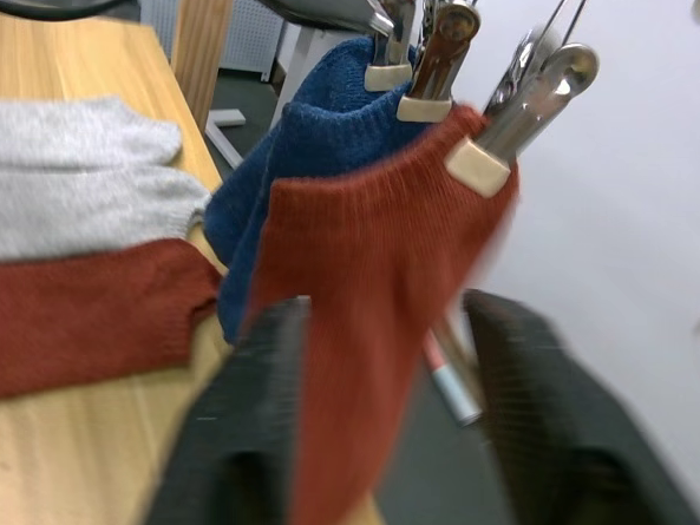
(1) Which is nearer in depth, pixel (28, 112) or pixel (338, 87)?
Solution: pixel (338, 87)
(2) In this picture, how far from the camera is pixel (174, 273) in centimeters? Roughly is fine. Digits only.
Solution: 30
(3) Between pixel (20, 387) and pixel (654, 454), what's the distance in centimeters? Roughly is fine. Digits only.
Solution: 26
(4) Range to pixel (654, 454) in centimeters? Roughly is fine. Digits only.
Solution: 6
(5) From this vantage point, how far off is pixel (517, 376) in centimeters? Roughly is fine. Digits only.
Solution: 7
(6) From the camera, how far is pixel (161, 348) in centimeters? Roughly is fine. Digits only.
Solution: 27
